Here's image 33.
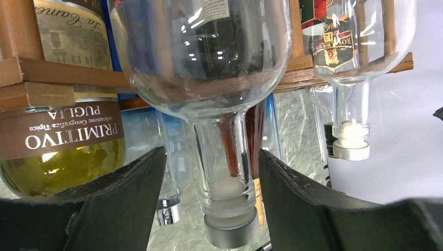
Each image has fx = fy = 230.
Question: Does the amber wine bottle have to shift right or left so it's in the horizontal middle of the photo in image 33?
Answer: right

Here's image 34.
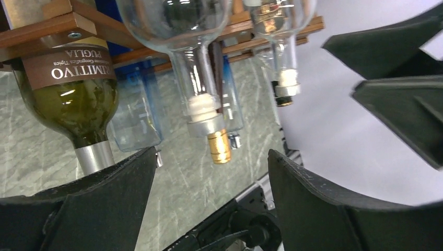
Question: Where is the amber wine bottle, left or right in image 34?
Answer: left

